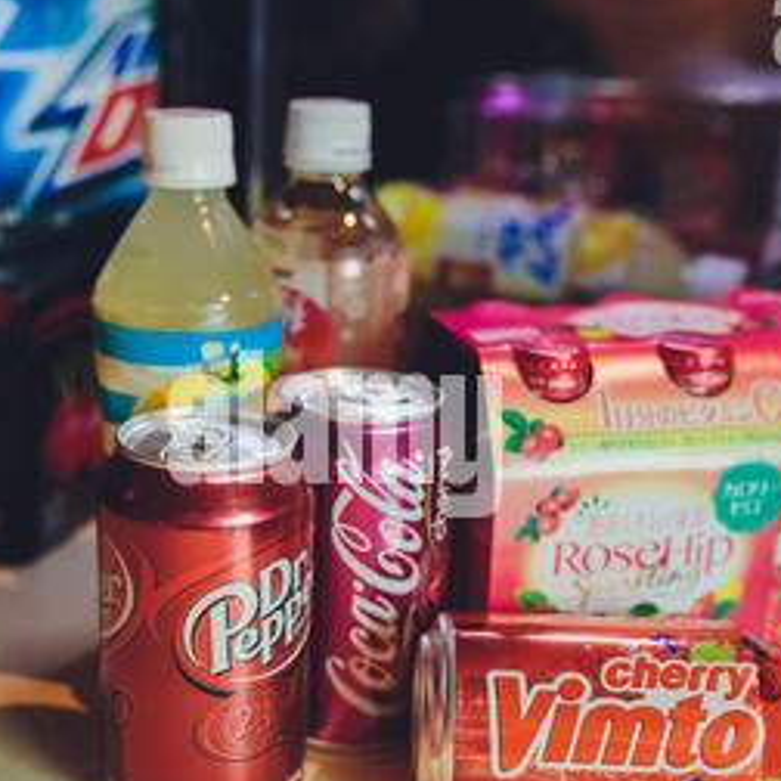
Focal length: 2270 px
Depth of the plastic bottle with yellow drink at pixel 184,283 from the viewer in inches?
~32.8 inches
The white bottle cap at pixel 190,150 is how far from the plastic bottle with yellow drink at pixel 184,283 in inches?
~2.2 inches
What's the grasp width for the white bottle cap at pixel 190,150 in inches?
~1.1 inches
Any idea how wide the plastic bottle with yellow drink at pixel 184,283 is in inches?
~2.5 inches
